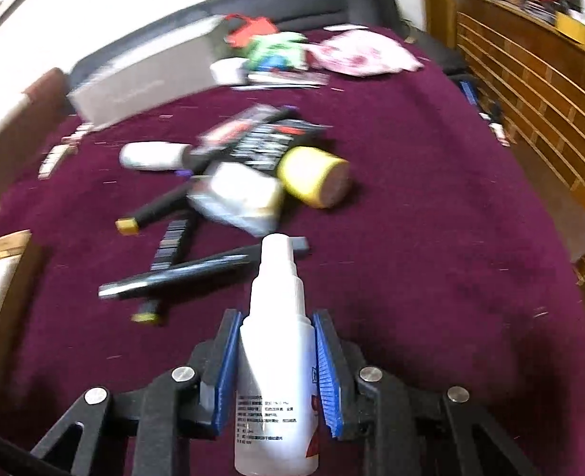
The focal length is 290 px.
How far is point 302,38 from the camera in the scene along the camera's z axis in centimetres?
46.9

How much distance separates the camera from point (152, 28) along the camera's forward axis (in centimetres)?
108.0

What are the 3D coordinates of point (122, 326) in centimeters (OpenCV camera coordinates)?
(-13.3, 6.9, 19.6)

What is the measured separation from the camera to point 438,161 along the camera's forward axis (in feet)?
0.770

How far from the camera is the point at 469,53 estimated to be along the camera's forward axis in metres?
0.821

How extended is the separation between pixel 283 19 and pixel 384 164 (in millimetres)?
1287

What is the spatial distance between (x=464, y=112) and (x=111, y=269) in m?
0.402

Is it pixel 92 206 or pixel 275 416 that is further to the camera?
pixel 92 206

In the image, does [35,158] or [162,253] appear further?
[35,158]

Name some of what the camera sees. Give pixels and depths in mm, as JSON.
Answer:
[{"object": "plastic bag", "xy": [237, 200], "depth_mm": 212}, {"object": "white spray bottle", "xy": [275, 361], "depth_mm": 91}, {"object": "purple tablecloth", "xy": [431, 243], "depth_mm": 190}, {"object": "yellow tape roll", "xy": [313, 176], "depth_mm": 201}]

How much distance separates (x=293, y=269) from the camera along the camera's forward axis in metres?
0.124

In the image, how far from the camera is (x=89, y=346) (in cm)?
18.8

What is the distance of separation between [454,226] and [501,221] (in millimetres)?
44

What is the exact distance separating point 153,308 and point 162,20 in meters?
1.561

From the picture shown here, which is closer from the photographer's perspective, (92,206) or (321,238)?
(321,238)

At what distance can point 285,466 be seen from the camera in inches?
2.89

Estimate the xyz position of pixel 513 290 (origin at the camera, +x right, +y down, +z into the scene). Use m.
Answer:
(0.149, 0.033, 0.154)

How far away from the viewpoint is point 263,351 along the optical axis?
9.3 centimetres
